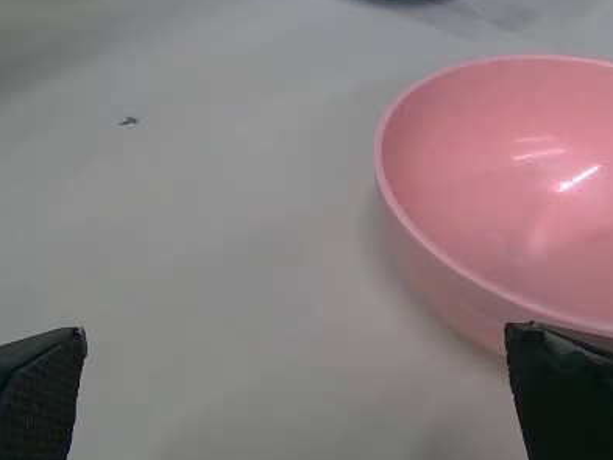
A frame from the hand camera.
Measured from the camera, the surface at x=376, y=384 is 20.0 cm away.
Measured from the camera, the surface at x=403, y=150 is 22.1 cm away.
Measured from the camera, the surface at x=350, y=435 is 18.5 cm away.
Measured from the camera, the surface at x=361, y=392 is 19.7 cm away.
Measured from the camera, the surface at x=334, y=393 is 19.7 cm away.
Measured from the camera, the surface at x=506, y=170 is 25.0 cm away.
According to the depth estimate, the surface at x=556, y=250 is 23.6 cm from the camera.
